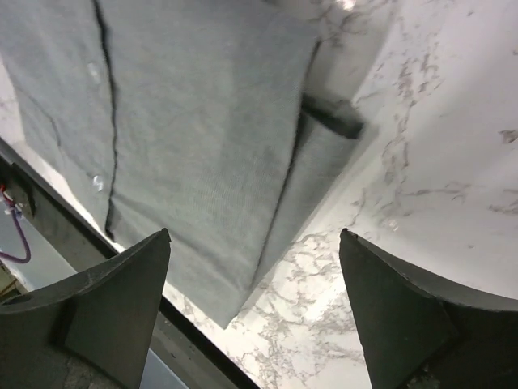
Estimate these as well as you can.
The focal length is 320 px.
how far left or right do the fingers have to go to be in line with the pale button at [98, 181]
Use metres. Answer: Roughly 0.117 m left.
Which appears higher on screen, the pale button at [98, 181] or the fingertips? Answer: In the picture, the pale button at [98, 181] appears higher than the fingertips.
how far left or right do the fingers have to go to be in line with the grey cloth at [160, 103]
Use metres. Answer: Roughly 0.050 m left.
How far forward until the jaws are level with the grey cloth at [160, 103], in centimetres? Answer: About 6.7 cm along the axis.
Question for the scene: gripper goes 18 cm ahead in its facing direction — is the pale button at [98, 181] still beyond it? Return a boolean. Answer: false
